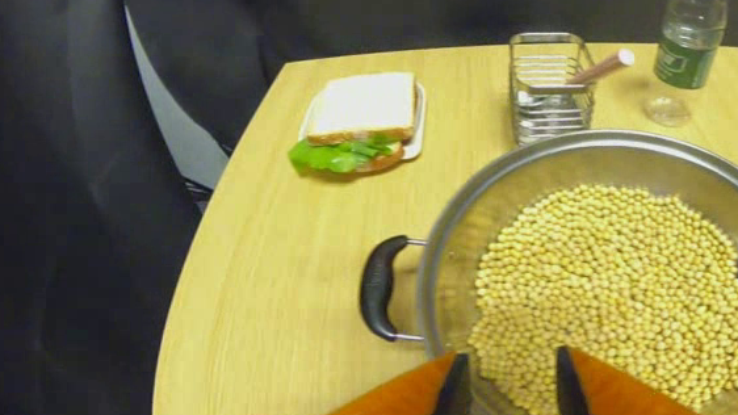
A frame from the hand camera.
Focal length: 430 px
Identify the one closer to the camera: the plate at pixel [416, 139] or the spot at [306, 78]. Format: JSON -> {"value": "plate at pixel [416, 139]"}
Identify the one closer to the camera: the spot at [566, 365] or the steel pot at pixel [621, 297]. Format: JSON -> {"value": "spot at [566, 365]"}
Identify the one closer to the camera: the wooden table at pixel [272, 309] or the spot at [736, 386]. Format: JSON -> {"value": "spot at [736, 386]"}
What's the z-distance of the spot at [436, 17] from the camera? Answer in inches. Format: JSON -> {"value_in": 21.7}
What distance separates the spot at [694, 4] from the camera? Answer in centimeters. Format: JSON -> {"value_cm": 24.0}
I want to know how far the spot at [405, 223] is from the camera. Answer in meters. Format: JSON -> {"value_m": 0.355}
